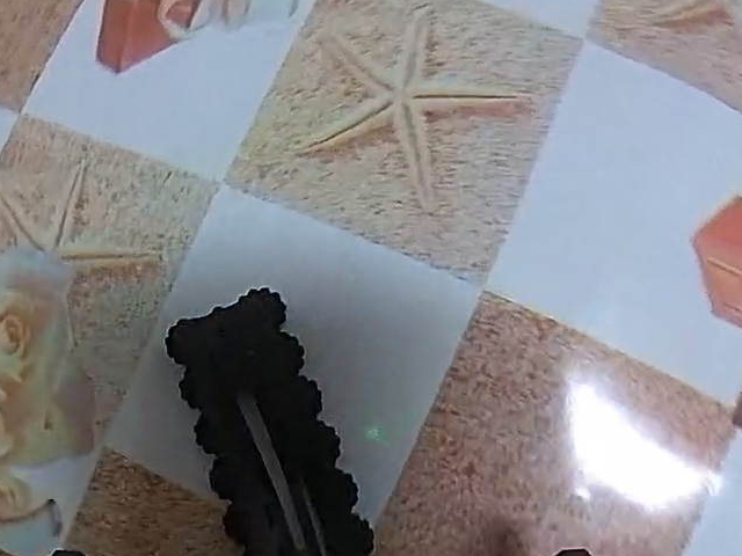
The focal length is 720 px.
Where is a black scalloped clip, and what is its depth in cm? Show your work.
Pixel: (268, 443)
Edges: (228, 503), (338, 467)
Size in the image = √((338 − 228)² + (503 − 467)²) = 116 px
Physical size ≈ 2.5 cm
Distance = focal length × physical size ÷ size in the image = 720 × 2.5 ÷ 116 = 15.5 cm
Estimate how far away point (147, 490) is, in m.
0.16
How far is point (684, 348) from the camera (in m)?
0.14
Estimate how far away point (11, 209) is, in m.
0.17
